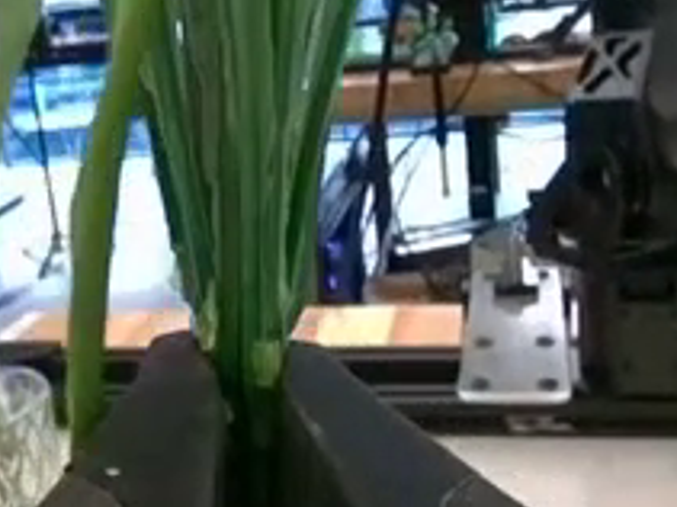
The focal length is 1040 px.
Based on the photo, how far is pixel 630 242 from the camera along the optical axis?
1.593 ft

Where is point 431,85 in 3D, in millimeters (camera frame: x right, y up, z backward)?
(149, 287, -1812)

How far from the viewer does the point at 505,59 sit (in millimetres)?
1827

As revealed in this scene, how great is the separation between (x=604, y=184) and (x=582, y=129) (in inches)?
1.04

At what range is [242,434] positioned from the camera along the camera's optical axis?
90mm

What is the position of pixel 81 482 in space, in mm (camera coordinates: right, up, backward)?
(-18, -16, -72)

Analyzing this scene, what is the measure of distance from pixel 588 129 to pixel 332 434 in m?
0.411

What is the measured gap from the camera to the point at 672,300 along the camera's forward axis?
49.6cm

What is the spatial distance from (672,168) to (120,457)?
40.9 cm

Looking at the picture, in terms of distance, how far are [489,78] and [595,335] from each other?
1320mm

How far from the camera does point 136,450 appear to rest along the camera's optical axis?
0.255 feet

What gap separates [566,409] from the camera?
20.01 inches

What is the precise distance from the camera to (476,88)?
1.791m

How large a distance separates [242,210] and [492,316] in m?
0.516

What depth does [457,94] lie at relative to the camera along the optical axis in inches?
71.18

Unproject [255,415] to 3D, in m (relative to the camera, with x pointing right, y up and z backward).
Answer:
(-0.008, -0.014, -0.091)

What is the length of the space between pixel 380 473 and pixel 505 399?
1.457ft

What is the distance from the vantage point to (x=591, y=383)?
51.9 centimetres
